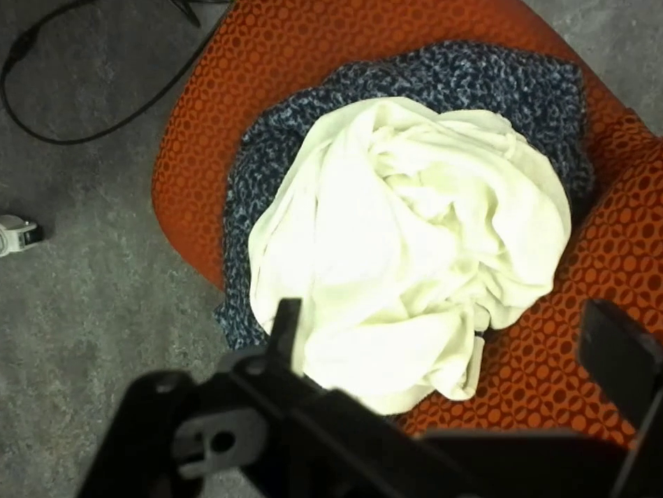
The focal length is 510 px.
closer to camera (pixel (x=162, y=256) vs pixel (x=616, y=222)):
Pixel (x=616, y=222)
pixel (x=208, y=77) depth (from camera):
640 mm
further back: pixel (x=552, y=169) or pixel (x=33, y=71):
Pixel (x=33, y=71)
closer: pixel (x=658, y=271) or pixel (x=192, y=413):
Pixel (x=192, y=413)
line length pixel (x=162, y=256) to pixel (x=192, y=413):
1231 mm
